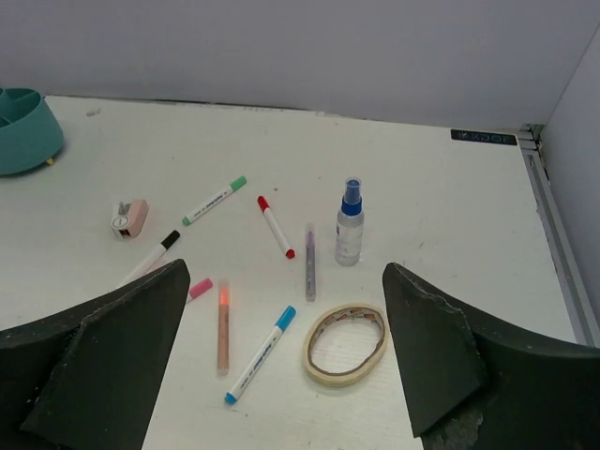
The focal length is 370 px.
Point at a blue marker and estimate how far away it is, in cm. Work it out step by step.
Location: (236, 391)
Opposite edges: (228, 402), (293, 308)
Apparent size = √((293 − 228)² + (402 − 308)²) = 114 px
True size ≈ 12.0 cm
Depth = focal length × true size ÷ apparent size = 370 × 12.0 ÷ 114 = 38.9 cm
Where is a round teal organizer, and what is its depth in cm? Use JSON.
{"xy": [32, 138], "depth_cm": 59.5}
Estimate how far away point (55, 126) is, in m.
0.64
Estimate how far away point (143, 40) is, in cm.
72.2
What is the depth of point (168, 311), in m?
0.13
